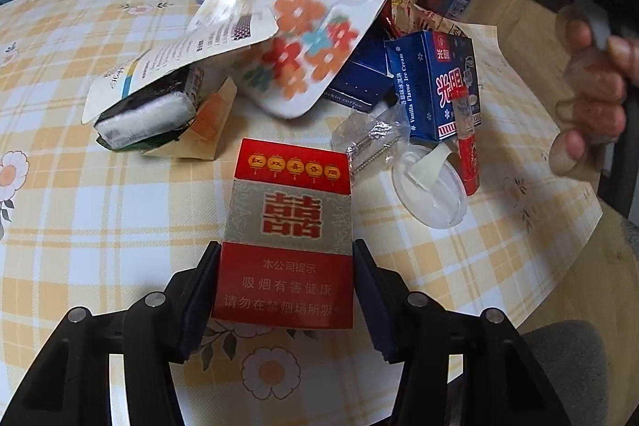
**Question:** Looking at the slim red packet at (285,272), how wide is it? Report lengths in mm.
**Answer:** 53

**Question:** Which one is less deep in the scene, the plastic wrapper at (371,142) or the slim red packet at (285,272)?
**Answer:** slim red packet

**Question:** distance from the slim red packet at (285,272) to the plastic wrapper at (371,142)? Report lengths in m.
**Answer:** 0.10

